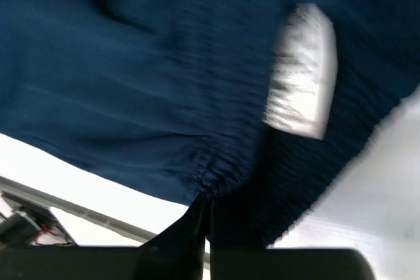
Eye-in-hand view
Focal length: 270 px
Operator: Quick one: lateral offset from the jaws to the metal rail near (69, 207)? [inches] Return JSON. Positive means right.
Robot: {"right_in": -9}
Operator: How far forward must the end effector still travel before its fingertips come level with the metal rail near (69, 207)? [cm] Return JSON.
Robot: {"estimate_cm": 13}
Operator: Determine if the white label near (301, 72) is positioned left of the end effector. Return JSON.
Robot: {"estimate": false}
